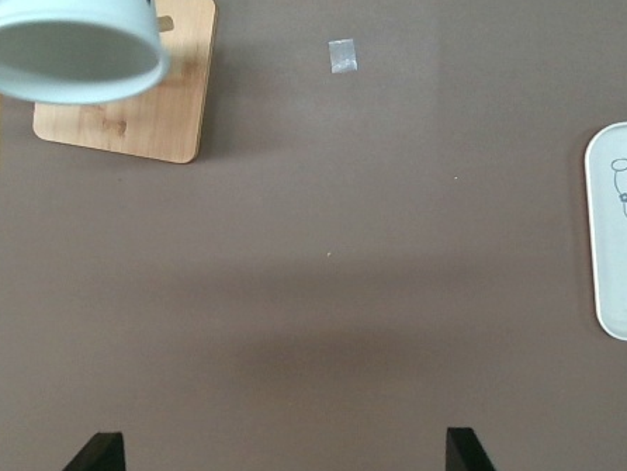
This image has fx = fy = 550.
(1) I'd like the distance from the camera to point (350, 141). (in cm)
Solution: 53.3 cm.
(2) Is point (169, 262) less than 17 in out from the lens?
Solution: No.
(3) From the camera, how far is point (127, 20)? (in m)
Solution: 0.253 m.
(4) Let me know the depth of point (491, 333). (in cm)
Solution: 55.4 cm.
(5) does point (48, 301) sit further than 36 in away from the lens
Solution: No.
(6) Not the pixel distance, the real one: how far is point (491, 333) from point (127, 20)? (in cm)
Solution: 45.1 cm.
